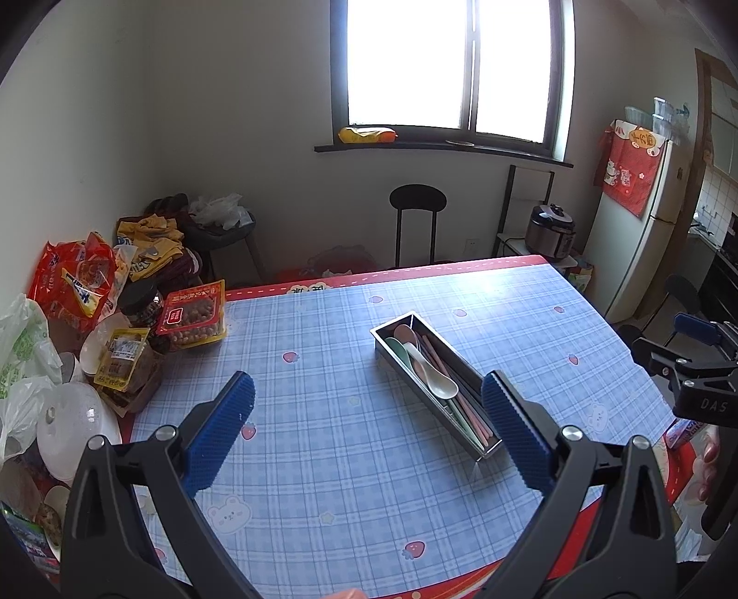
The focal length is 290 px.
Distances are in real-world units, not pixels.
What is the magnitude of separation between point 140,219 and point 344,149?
0.891 metres

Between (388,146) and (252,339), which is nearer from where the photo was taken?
(252,339)

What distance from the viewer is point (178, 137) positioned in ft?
2.915

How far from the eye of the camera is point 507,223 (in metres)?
1.549

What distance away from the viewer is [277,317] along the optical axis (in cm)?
57.5

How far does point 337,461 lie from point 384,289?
1.299 feet

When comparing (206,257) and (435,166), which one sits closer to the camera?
(206,257)

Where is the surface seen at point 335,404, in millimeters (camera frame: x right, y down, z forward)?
(-53, 165, 424)

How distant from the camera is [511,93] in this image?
117.0 centimetres

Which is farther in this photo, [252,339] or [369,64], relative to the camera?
[369,64]

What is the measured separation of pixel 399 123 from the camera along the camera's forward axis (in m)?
1.218

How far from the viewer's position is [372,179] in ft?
4.053

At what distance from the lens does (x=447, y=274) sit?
0.697 metres

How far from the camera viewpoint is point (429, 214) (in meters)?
1.395

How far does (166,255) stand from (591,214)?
2546 millimetres

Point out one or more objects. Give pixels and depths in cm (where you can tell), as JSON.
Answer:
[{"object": "pink spoon", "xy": [406, 333], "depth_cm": 50.3}, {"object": "long metal tray", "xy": [381, 341], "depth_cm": 47.6}, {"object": "blue checked tablecloth", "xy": [323, 415], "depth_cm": 40.9}, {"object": "black stool", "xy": [418, 203], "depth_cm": 117.9}, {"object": "white spoon", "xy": [436, 381], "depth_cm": 42.5}, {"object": "white lid", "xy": [68, 429]}]

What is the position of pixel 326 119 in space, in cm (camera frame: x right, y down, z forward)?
(-18.1, -76.5, 103.2)

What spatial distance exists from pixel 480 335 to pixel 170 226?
103.8 cm
